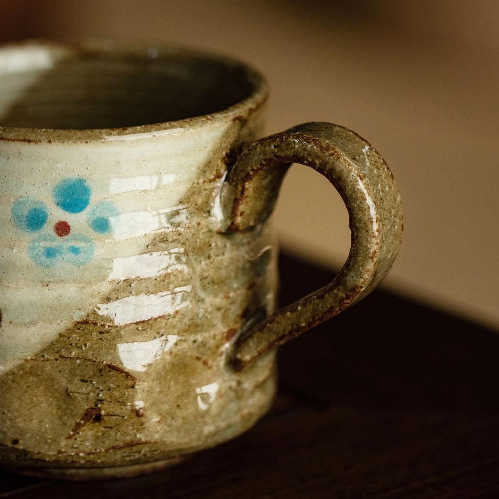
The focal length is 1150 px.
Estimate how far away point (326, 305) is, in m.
0.282
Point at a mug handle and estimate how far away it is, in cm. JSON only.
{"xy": [358, 200], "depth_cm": 27.0}
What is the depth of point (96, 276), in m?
0.271
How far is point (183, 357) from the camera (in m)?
0.286
